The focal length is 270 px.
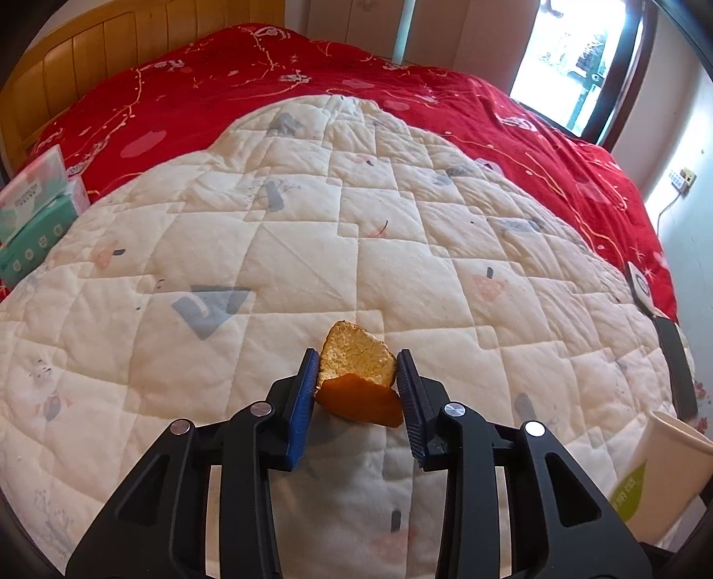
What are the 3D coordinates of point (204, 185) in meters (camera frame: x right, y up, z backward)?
(-0.144, 0.095, -0.215)

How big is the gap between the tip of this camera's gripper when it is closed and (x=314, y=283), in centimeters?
6.0

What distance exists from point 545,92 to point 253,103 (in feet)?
6.582

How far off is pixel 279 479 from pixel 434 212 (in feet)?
0.788

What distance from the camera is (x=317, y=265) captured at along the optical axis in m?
0.178

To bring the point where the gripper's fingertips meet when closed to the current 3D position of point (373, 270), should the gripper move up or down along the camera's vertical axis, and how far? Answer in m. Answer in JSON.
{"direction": "up", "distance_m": 0.046}

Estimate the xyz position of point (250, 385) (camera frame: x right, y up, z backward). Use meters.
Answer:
(-0.054, -0.049, -0.124)

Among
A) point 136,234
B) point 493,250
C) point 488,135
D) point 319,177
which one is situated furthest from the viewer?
point 488,135

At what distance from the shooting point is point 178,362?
12.4 centimetres

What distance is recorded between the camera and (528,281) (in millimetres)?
203

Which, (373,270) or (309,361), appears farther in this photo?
(373,270)

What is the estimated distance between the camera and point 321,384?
109mm

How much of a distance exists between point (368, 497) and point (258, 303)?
0.395ft

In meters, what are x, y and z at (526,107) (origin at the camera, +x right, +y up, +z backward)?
(1.143, 1.230, -1.308)

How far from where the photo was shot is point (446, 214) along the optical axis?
9.67 inches

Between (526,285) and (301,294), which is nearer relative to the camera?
(301,294)

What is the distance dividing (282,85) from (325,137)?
0.407m

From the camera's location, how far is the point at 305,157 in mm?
272

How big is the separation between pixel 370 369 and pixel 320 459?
4.9cm

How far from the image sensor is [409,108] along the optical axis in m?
0.493

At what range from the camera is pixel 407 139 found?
13.61 inches

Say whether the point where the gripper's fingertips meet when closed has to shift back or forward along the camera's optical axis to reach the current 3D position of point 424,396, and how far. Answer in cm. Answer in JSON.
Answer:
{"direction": "back", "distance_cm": 4.4}

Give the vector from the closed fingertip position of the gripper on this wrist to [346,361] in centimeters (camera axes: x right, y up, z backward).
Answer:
(-0.5, 0.3, 1.3)

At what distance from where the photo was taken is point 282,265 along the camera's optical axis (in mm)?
174

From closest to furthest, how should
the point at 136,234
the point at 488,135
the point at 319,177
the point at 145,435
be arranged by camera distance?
the point at 145,435
the point at 136,234
the point at 319,177
the point at 488,135

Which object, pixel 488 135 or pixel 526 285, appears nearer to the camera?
pixel 526 285

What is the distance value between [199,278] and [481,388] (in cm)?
18.5
